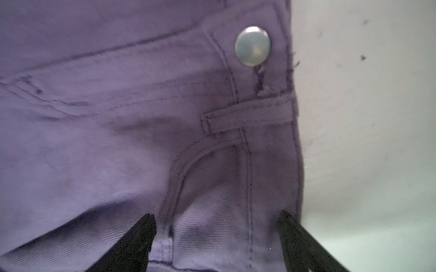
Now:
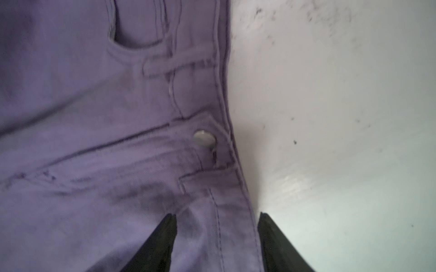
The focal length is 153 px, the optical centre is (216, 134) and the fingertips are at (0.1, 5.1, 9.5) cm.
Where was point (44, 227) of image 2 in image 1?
[27, 157]
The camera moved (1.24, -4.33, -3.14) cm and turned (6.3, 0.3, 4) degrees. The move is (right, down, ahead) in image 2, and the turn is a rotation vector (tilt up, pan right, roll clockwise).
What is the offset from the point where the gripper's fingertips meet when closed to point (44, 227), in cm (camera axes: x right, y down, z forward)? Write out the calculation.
Same point in image 1: (27, 157)
Lens distortion: small, but non-square pixels can throw off triangulation
Depth by eye: about 14.6 cm
Right of the camera: about -16.4 cm
Down from the camera: about 8.3 cm
Offset = (right, down, depth) - fingertips = (-16.4, 8.3, 14.6) - (0.1, 5.1, 9.5) = (-16.5, 3.2, 5.1) cm
Between the fingers? no
